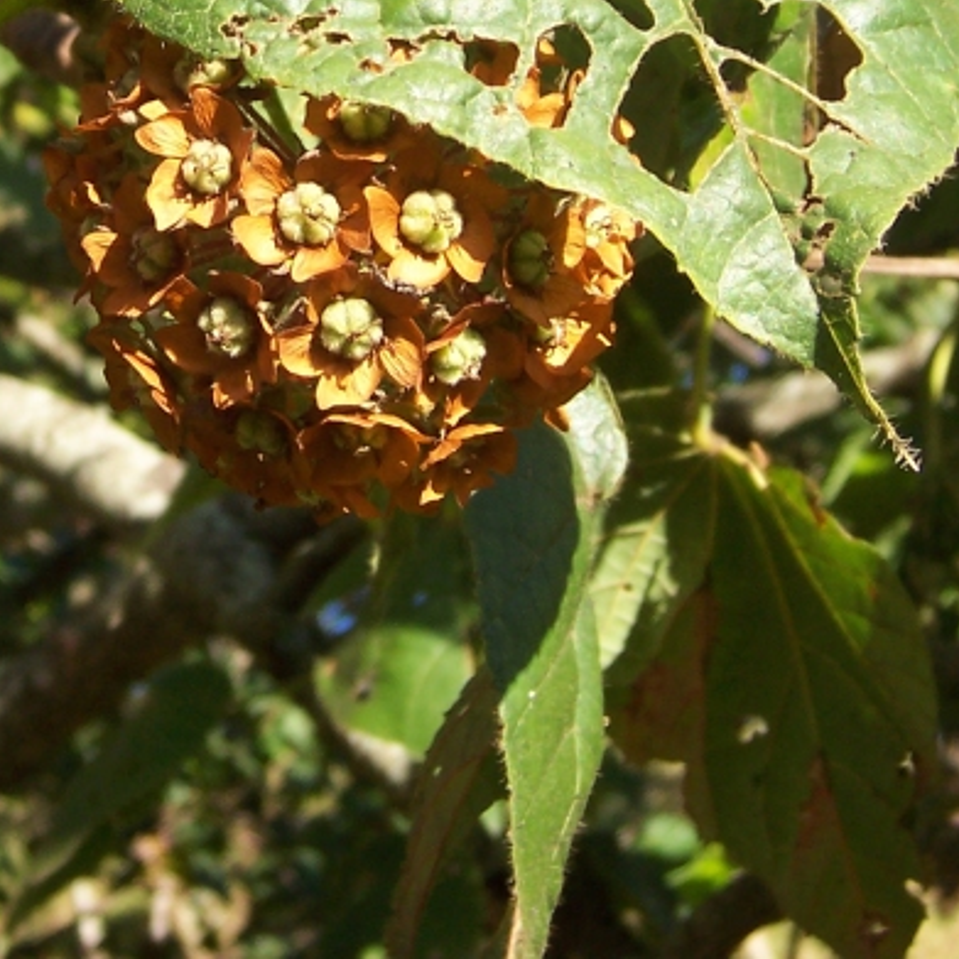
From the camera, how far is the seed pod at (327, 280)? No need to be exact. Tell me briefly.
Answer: Estimated at 47 centimeters.
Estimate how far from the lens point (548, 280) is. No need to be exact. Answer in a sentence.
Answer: It's about 48 centimeters away.
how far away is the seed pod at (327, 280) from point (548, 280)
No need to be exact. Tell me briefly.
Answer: About 4 centimeters, straight-line.
